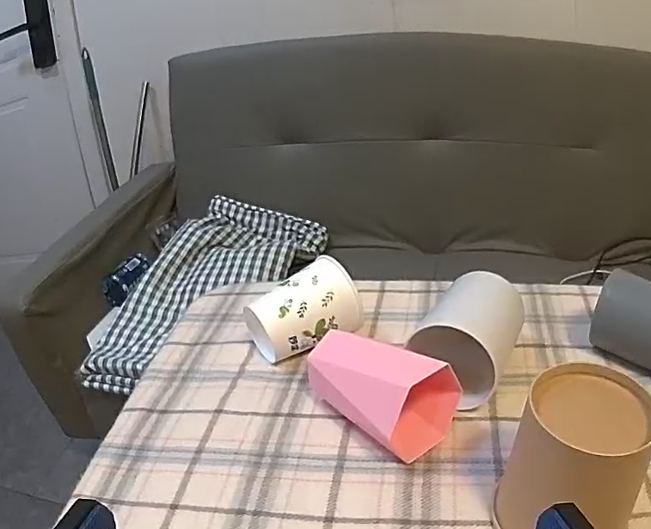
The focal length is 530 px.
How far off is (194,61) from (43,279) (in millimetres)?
576

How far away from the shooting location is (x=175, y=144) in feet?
3.781

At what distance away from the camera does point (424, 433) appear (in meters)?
0.330

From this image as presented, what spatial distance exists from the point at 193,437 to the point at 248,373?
79 millimetres

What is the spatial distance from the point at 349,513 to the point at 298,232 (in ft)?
2.706

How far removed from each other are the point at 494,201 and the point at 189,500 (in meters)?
0.883

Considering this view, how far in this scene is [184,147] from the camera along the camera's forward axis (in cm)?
114.4

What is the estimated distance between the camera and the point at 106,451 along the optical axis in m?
0.342

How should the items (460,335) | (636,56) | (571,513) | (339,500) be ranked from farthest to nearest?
(636,56), (460,335), (339,500), (571,513)

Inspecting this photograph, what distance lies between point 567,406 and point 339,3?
104.3 centimetres

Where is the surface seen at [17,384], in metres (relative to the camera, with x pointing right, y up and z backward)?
(-0.873, -0.307, -1.286)

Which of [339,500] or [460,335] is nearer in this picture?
[339,500]

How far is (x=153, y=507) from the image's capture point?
293 mm

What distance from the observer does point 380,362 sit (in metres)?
0.325

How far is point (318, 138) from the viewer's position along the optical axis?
1072 millimetres

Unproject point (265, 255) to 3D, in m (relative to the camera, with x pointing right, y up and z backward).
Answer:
(-0.106, 0.018, -0.933)

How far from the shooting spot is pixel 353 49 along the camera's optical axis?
3.311 feet

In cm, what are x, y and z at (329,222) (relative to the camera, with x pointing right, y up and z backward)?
(0.9, 8.9, -111.1)

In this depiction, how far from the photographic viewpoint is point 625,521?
22.4 cm

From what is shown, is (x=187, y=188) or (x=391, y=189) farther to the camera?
(x=187, y=188)

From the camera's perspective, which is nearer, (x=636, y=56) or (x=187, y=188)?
(x=636, y=56)

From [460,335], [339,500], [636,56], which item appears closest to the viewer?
[339,500]

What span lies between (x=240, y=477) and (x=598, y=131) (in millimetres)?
951
